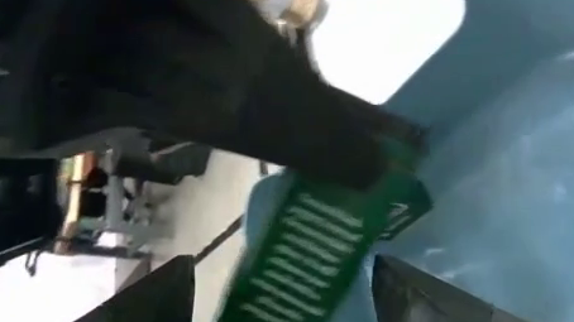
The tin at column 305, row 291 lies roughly 1 centimetre from the fingertips.
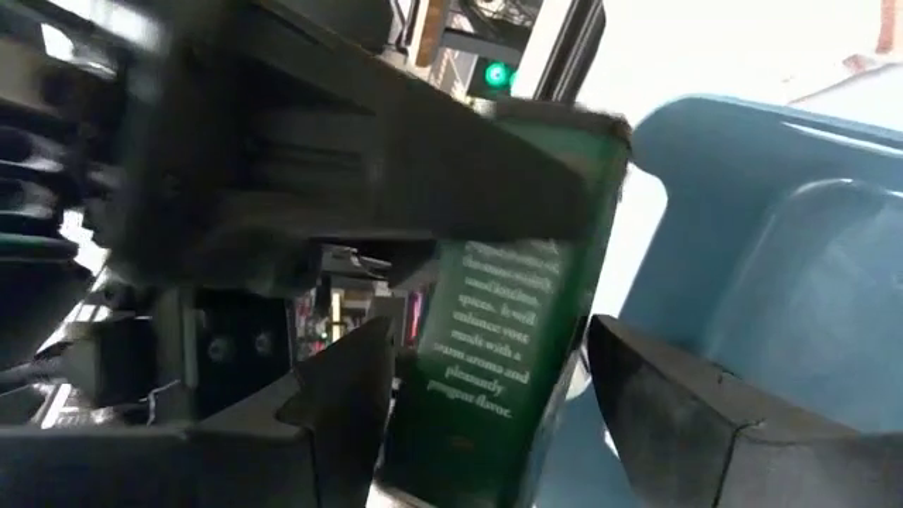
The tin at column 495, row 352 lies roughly 3 centimetres from the fingertips.
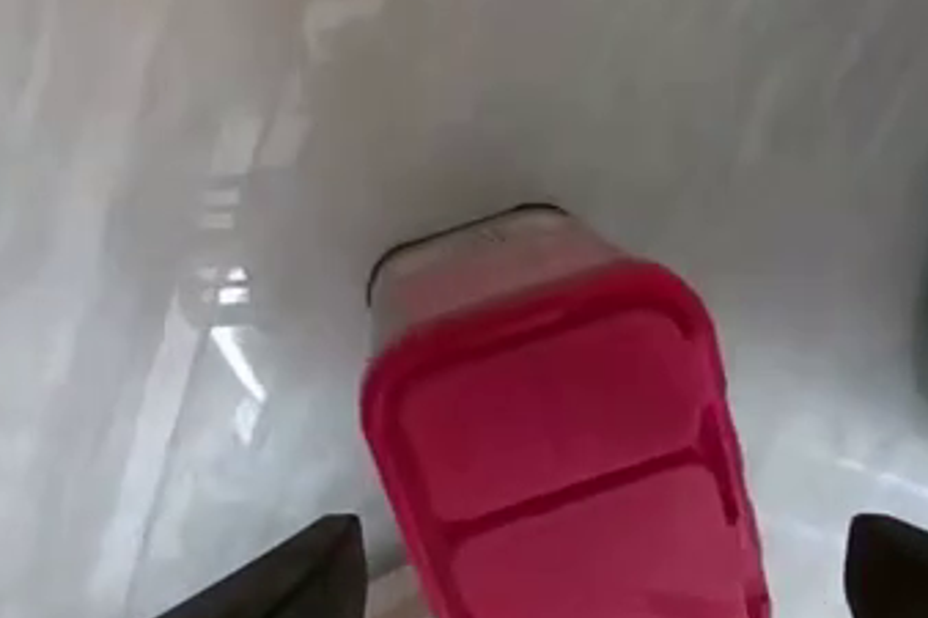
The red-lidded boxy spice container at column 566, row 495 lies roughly 1 centimetre from the fingertips.
